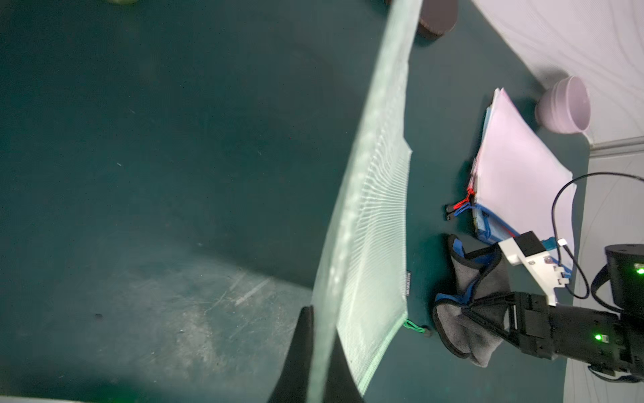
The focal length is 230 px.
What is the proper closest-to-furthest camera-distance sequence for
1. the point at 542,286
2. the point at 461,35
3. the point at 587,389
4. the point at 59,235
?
the point at 59,235, the point at 542,286, the point at 461,35, the point at 587,389

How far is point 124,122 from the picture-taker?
217 mm

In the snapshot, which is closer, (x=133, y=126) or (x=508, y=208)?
(x=133, y=126)

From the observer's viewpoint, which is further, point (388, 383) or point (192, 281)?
point (388, 383)

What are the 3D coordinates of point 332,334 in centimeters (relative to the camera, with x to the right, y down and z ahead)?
(0.4, 4.4, 7.7)

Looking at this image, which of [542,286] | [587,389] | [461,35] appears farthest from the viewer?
[587,389]

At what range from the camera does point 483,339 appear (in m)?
0.317

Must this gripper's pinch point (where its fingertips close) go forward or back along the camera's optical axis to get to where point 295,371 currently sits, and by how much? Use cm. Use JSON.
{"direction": "back", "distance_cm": 3.2}

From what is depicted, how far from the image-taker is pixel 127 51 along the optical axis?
220 millimetres

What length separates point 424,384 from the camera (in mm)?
349

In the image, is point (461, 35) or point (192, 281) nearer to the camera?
point (192, 281)

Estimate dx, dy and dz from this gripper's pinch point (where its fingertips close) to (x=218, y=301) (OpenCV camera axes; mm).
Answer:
(-109, 54, 148)

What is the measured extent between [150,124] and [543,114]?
0.714 m

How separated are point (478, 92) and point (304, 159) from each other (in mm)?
383

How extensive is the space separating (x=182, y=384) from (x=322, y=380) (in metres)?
0.253

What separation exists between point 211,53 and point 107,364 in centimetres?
30.4

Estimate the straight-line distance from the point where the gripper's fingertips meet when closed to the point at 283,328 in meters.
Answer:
0.202

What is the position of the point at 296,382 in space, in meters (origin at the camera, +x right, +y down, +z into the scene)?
(-0.006, 0.046, 0.060)

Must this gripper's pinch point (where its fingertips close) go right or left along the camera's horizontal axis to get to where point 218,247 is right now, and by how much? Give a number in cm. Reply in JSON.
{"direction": "left", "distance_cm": 11.0}

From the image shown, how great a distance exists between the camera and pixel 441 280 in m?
0.373

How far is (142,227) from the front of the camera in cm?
21.9

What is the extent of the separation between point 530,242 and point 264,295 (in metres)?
0.363

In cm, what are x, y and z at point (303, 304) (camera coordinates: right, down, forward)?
(-2.1, 12.4, 27.9)

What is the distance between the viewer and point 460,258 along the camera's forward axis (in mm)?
352

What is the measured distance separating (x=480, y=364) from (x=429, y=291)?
0.105m

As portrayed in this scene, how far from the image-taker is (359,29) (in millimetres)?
326

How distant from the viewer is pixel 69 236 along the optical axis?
0.199 metres
